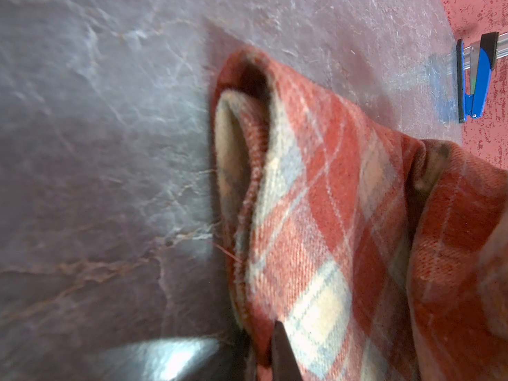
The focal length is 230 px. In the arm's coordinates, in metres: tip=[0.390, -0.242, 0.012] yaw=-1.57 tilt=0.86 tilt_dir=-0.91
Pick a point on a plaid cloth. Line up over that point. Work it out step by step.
Plaid cloth: pixel (418, 260)
Spot straight below the gripper: (249, 330)
Offset right in the picture ≈ 0.102 m
Offset up in the picture ≈ 0.018 m
Picture right, in the arm's axes = (cos(yaw), sin(yaw)) = (cos(-1.57), sin(-1.57)) = (0.001, -1.000)
Picture up, in the arm's axes = (-sin(yaw), cos(yaw)) = (1.000, 0.001)
Move = offset right × picture right + offset up × picture up = 0.102 × (0.001, -1.000) + 0.018 × (1.000, 0.001) = (0.018, -0.102) m
New position = tip + move = (0.390, -0.242) + (0.018, -0.102) = (0.408, -0.344) m
Length of the move = √(0.018² + (-0.102)²) = 0.104 m
Lined up before moving (within 0.02 m)? 0.104 ≥ 0.02, so no
